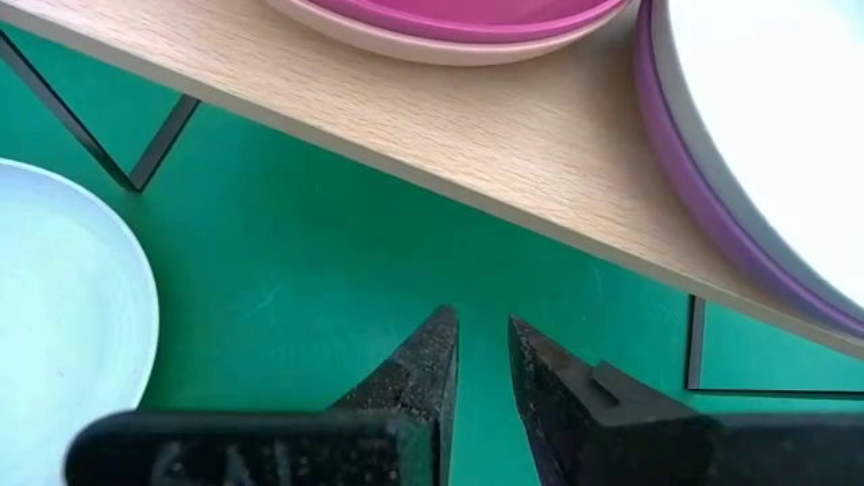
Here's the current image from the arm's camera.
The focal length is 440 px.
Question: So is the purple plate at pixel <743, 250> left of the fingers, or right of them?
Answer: Looks like right.

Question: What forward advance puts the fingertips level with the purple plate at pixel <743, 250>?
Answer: 3 centimetres forward.

